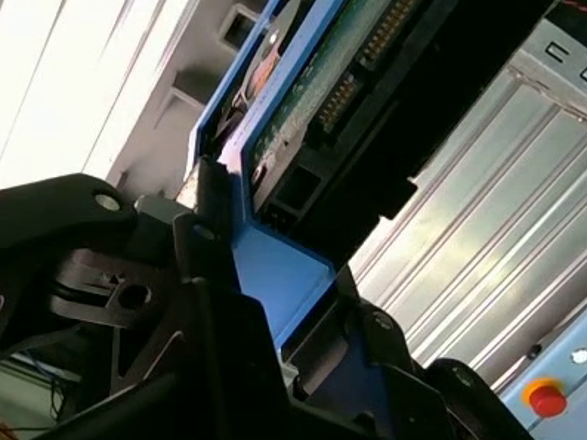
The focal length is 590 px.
From where this photo was taken, how far away is pixel <235, 213>? I need it in inches. Round it. Digits only. Answer: 5
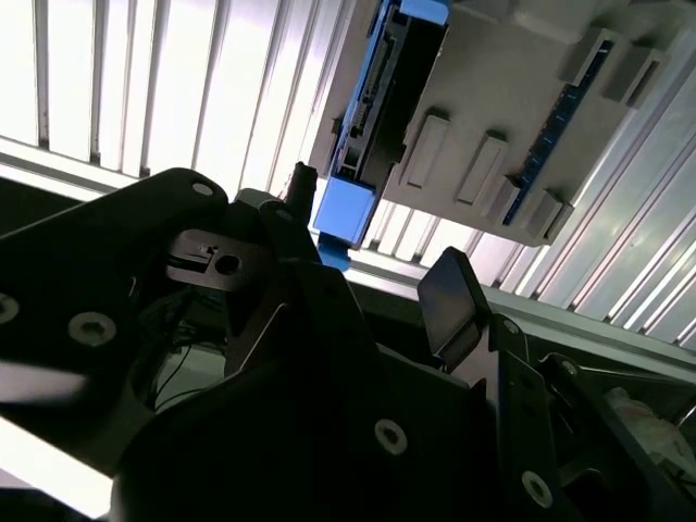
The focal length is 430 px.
From where this photo was taken, how far away is pixel <163, 62>? I need it in inches. Round it. Digits only. Answer: 12
